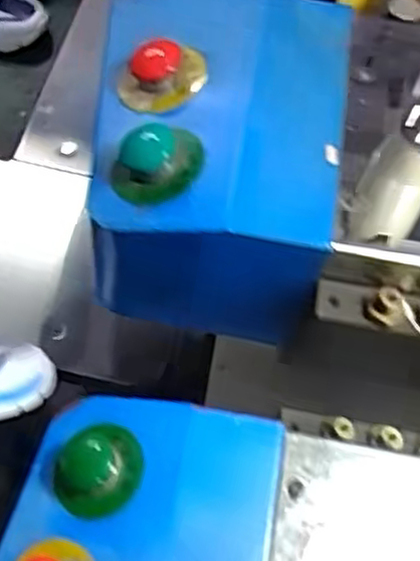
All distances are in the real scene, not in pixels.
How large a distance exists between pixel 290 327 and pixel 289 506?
128 mm

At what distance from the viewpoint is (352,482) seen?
1.371ft

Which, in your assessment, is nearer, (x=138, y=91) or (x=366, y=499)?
(x=366, y=499)

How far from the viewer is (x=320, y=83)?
0.455 metres

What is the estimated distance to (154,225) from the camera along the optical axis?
1.341 feet

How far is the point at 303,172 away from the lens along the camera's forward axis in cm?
42.0

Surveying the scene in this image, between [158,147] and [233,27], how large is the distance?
12.6cm

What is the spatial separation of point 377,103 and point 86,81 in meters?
0.325

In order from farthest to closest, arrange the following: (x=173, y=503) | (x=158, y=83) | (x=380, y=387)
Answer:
1. (x=380, y=387)
2. (x=158, y=83)
3. (x=173, y=503)

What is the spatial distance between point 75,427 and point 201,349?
30.6 cm

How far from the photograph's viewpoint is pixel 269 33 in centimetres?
47.8

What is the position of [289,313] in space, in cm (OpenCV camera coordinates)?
(5.3, 2.2, 47.6)

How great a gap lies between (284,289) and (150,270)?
0.086m

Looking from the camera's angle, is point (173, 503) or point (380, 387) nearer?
point (173, 503)

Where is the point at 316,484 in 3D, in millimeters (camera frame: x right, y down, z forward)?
(62, 120, 417)

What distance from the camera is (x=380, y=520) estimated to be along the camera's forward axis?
16.25 inches

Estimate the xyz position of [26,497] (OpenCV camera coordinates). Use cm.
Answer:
(-11.3, 13.4, 42.4)

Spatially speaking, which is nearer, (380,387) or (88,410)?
(88,410)

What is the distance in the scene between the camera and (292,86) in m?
0.456

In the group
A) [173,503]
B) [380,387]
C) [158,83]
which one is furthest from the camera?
[380,387]

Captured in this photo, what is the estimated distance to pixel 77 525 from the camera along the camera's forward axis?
407 mm

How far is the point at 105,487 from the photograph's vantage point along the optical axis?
0.413 meters

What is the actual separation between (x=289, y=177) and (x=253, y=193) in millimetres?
24
